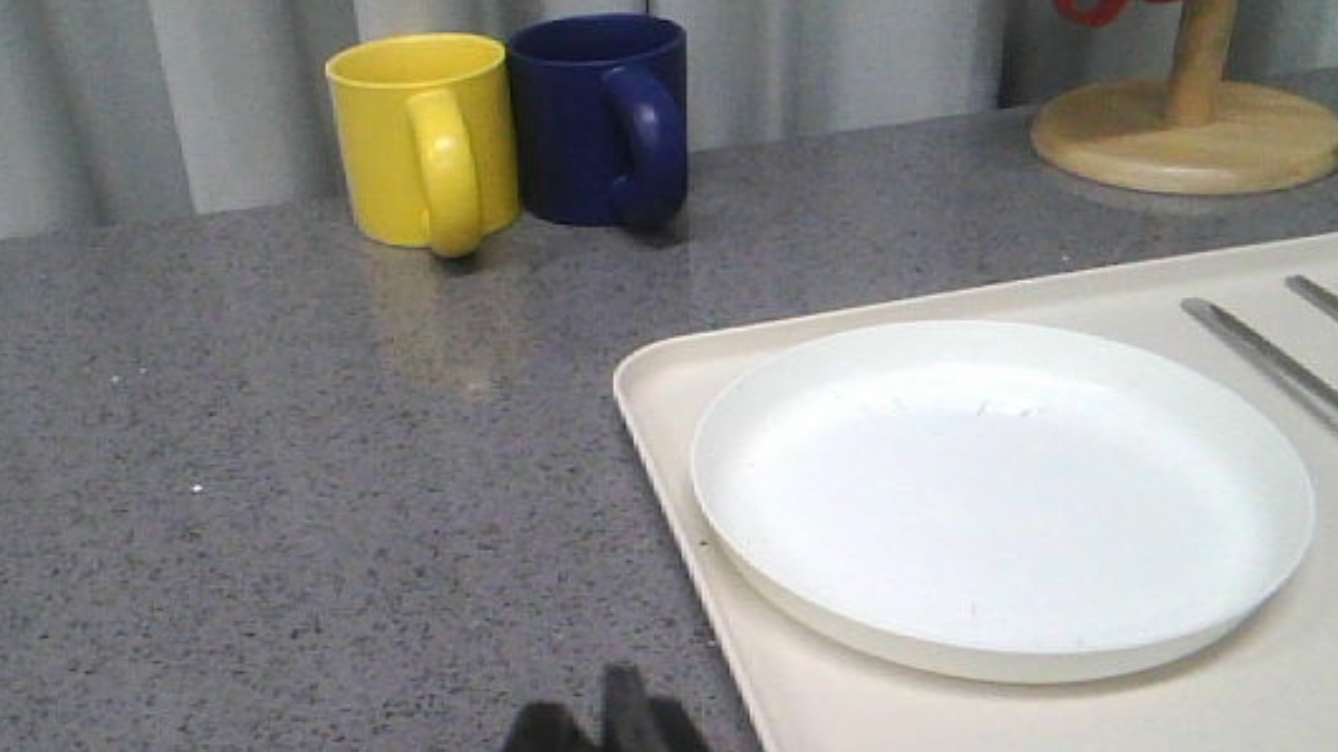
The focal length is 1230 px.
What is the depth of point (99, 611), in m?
0.395
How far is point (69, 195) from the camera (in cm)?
67.3
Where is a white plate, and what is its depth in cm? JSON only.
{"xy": [983, 500], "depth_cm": 40.8}
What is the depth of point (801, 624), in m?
0.366
